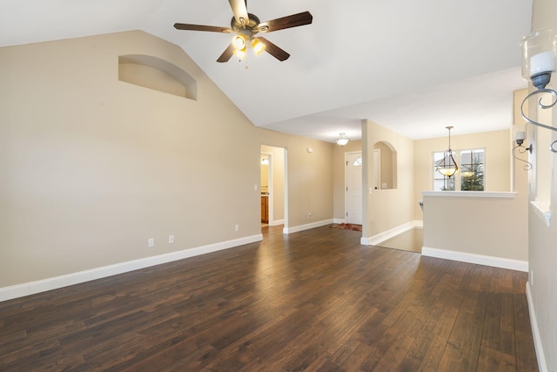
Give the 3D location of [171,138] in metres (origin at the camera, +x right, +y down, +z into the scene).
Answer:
(-1.82, -0.81, 4.17)

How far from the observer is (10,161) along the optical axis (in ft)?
9.21

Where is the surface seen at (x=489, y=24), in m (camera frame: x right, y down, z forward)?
(2.17, -1.66, 2.53)

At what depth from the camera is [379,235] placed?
5.51 m

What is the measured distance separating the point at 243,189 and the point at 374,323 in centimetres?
370

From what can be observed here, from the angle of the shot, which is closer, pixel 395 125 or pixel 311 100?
pixel 311 100

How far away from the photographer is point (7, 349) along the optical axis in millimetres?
1955

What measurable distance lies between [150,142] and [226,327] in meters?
3.04

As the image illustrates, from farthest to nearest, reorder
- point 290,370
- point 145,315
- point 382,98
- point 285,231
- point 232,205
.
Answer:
point 285,231 → point 232,205 → point 382,98 → point 145,315 → point 290,370

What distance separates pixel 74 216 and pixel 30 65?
1.88 metres

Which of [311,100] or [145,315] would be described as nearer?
[145,315]

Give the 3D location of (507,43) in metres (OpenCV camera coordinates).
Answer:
(2.43, -1.51, 2.62)

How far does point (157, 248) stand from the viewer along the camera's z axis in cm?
401

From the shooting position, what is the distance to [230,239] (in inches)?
199

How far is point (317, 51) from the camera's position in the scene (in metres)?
3.44

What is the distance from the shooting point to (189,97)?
4636 mm

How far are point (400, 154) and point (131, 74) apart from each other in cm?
627

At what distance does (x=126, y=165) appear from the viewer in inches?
144

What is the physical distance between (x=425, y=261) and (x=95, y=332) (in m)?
4.43

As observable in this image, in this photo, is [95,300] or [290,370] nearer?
[290,370]

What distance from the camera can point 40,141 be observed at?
298 centimetres

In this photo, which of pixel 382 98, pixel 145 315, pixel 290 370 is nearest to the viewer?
pixel 290 370

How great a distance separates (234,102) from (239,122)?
415mm
